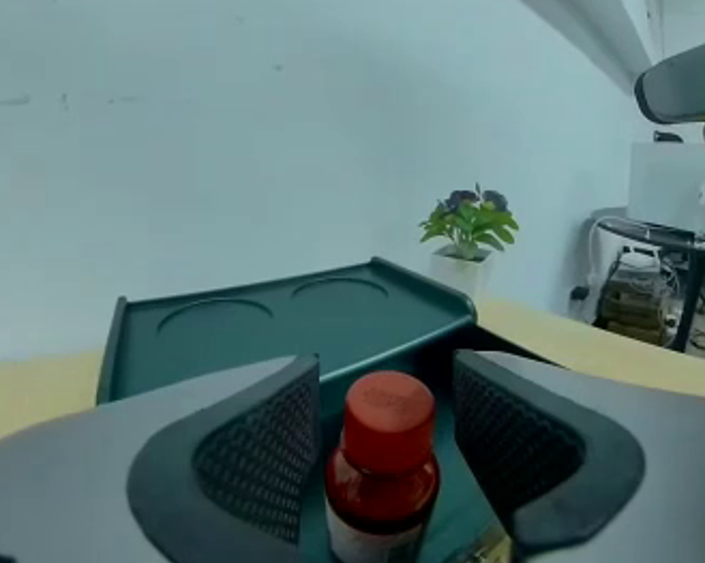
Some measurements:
<question>What is the depth value of the spot at (399, 125)? Roughly is fine.</question>
<answer>17 in</answer>
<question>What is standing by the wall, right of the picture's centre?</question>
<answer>A plant in a white pot.</answer>
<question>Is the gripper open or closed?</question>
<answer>Open.</answer>
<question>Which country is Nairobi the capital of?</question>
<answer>Kenya.</answer>
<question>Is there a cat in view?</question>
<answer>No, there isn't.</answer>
